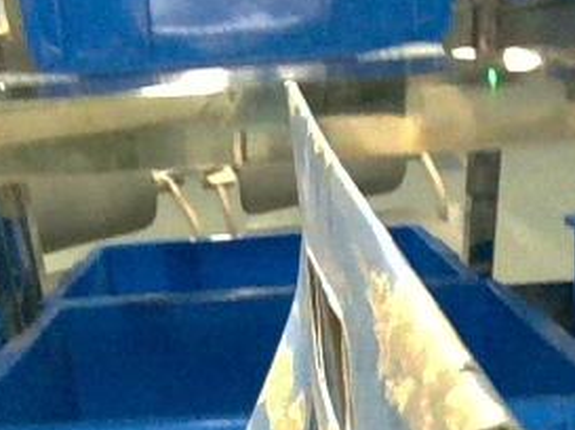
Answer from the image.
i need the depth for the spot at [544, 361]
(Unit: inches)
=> 26.6
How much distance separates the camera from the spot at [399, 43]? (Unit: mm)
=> 675
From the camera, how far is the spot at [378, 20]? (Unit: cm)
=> 67.0
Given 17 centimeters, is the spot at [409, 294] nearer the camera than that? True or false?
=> True.
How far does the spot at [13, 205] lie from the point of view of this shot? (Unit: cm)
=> 111.5
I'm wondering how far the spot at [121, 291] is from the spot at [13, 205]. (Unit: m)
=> 0.181
